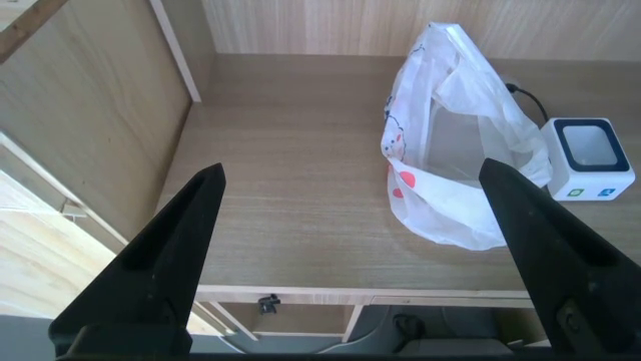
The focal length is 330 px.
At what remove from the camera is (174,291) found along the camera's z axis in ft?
0.286

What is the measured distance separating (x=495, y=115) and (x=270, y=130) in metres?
0.363

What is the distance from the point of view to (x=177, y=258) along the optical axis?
0.088 m

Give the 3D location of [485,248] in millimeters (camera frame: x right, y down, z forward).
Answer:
(203, 76, 403)

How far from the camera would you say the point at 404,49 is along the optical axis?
0.652 metres

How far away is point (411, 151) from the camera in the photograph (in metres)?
0.488

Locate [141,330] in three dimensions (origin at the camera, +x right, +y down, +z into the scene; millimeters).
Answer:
(-35, 28, 65)

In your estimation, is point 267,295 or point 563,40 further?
point 563,40

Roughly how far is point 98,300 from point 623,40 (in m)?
0.892

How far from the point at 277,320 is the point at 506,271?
0.699 meters

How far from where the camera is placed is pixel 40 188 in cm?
32.0

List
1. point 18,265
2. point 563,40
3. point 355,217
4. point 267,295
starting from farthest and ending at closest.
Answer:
point 563,40, point 18,265, point 355,217, point 267,295

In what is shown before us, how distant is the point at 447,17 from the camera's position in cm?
59.4

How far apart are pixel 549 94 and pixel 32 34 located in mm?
753

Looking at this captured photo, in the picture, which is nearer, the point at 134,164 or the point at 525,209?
the point at 525,209

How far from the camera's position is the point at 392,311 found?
1070mm

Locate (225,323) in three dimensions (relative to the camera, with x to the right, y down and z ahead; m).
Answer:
(-0.252, 0.375, 0.909)

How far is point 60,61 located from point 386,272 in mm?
418

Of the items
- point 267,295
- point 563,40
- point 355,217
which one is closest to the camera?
point 267,295

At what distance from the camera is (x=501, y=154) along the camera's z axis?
52.3 cm

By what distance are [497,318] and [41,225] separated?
1.168 meters

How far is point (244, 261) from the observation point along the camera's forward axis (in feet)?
1.408
